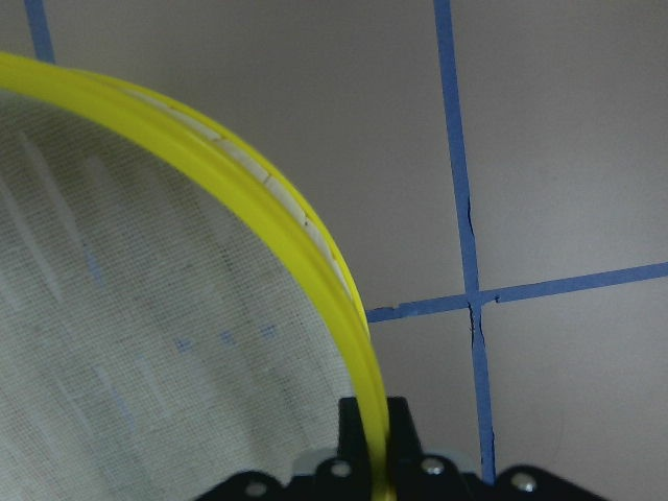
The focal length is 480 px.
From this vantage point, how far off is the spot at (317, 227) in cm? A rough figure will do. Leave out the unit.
14

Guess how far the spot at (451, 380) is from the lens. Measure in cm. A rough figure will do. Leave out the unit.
33

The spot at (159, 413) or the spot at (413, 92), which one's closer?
spot at (159, 413)

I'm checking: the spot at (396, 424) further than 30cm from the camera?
no

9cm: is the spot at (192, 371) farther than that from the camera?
yes

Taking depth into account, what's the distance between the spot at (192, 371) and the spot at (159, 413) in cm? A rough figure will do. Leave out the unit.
2

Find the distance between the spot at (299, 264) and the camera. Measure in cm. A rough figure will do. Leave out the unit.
11

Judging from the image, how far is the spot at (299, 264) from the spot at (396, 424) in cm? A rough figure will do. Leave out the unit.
6

